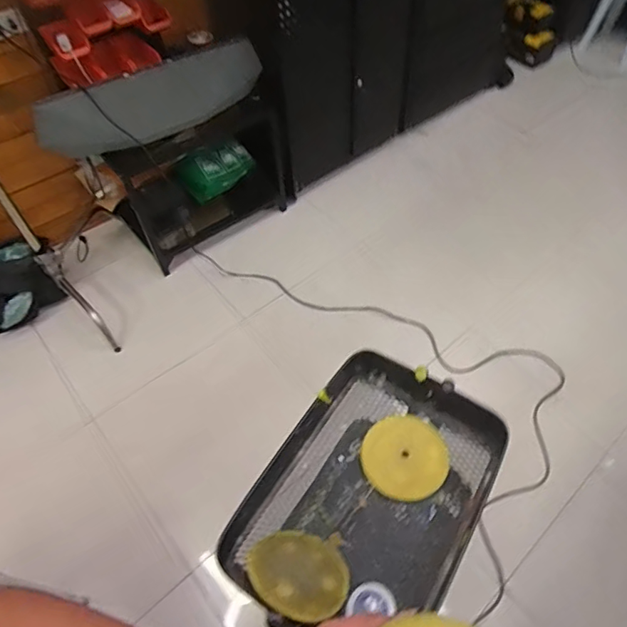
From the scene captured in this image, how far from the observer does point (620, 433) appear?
158.1 cm

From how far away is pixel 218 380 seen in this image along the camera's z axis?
6.014 feet

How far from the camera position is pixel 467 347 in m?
1.815

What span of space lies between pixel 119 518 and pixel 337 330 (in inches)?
37.71

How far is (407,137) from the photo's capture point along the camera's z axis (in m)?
2.523

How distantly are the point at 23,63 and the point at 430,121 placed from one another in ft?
6.099

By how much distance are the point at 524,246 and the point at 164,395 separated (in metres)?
1.604

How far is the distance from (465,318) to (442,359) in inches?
7.82

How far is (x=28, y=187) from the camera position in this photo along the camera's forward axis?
82.74 inches

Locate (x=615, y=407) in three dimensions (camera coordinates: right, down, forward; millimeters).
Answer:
(1039, 324, 1634)

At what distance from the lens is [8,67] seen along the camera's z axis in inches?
69.52

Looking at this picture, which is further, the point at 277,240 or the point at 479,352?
the point at 277,240

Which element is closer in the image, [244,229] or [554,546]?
[554,546]

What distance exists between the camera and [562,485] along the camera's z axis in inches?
59.46

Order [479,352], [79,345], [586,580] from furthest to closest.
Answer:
[79,345] > [479,352] > [586,580]

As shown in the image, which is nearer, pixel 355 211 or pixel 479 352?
pixel 479 352

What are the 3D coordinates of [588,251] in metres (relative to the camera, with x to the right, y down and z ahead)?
(1.237, -0.281, 2.122)

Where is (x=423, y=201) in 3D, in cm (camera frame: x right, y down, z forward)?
(51.3, -52.1, 224.5)

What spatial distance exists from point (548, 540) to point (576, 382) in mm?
549

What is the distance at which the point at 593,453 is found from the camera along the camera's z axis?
61.23 inches

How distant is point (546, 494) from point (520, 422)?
237 millimetres

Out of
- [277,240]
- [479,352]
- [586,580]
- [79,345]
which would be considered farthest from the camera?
[277,240]

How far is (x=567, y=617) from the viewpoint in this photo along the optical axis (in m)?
1.337
